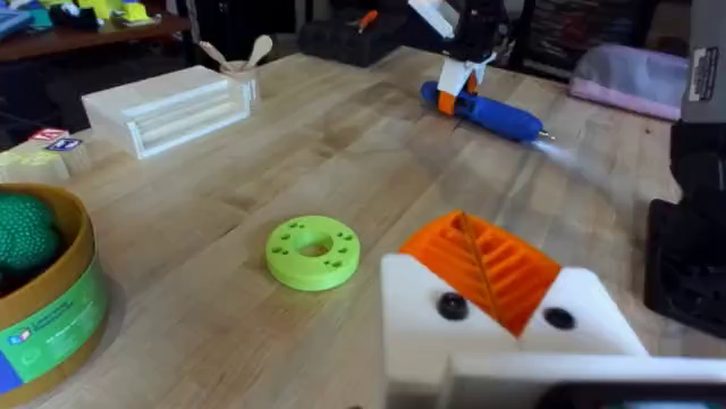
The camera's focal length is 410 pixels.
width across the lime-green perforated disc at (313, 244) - 8.7 cm
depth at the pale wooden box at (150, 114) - 55.0 cm
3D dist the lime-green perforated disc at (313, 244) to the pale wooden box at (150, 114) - 31.4 cm
